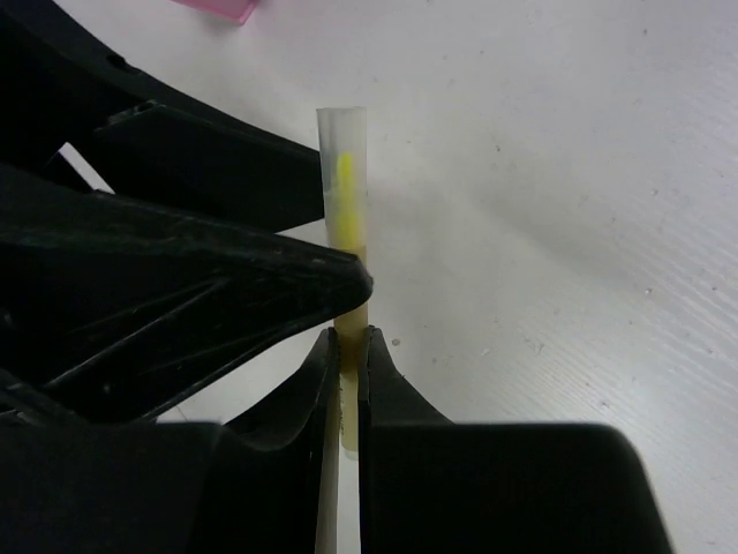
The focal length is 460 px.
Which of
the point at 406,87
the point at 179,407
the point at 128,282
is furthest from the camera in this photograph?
the point at 179,407

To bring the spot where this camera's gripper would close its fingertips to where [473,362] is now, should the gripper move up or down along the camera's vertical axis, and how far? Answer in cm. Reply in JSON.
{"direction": "down", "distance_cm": 2.3}

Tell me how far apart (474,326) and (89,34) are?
0.190 metres

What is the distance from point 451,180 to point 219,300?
14.3 cm

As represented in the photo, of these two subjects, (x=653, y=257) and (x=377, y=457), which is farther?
(x=653, y=257)

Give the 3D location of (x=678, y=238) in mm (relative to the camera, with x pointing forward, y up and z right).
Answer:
(173, 16, 118)

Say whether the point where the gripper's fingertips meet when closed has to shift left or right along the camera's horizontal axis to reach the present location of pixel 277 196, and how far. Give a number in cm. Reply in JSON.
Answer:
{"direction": "left", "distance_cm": 2.5}

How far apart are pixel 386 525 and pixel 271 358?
0.991 feet

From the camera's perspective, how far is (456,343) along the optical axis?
0.769 ft

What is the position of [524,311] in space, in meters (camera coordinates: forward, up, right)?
(0.212, -0.014, 0.071)

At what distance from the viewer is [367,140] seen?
0.247 metres

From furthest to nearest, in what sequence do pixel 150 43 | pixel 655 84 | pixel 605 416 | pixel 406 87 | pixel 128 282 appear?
pixel 150 43 → pixel 406 87 → pixel 605 416 → pixel 655 84 → pixel 128 282

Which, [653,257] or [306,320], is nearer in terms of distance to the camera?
[306,320]

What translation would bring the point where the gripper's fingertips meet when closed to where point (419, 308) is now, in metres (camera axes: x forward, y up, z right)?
(0.095, 0.004, 0.031)

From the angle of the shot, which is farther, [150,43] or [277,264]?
[150,43]

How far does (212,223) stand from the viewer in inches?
4.25

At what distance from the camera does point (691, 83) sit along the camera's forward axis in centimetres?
16.3

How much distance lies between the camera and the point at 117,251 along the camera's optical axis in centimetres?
10.0

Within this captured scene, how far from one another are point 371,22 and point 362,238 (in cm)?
15.7

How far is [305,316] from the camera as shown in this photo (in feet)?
0.407

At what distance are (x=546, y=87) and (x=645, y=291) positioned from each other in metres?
0.094

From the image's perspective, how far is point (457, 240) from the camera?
22.6 centimetres

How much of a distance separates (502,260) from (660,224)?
0.214 ft

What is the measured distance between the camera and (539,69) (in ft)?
0.631

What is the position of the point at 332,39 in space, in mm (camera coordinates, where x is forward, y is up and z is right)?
(251, 133, -21)

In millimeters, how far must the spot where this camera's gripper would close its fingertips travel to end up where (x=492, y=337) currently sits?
98

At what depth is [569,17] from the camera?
0.183m
